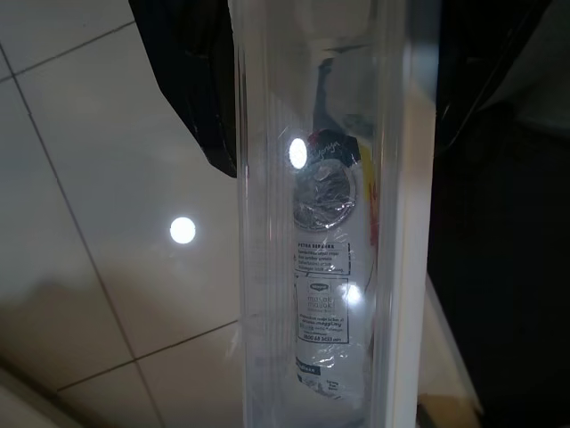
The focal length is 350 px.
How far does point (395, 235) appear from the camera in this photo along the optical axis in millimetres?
98

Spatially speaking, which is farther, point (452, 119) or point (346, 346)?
point (346, 346)

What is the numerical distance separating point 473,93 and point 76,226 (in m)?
0.694

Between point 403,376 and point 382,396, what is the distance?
1.5 cm

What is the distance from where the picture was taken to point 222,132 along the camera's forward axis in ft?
0.289

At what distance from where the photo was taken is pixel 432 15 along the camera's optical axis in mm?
73

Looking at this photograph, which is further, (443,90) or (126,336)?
(126,336)

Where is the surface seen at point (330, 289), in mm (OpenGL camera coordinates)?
(16, -25, -127)

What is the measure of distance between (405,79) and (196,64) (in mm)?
45

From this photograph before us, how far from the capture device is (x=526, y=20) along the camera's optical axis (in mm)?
65

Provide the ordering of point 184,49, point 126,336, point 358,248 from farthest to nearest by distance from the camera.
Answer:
point 126,336, point 358,248, point 184,49

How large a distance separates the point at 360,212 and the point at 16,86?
2.433 ft

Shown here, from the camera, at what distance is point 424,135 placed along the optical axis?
8.4 cm

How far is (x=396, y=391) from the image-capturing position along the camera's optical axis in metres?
0.112

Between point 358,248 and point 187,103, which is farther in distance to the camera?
point 358,248

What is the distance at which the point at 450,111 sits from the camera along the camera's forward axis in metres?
0.081

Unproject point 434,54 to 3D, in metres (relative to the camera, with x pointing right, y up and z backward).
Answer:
(0.032, 0.036, -0.076)

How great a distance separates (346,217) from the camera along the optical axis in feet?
0.391

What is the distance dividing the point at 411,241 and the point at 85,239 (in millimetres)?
668

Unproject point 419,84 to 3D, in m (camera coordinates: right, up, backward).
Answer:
(0.030, 0.030, -0.079)

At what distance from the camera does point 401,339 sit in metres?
0.107

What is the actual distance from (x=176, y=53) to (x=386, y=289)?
0.276ft

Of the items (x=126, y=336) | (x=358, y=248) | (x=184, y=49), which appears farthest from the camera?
(x=126, y=336)
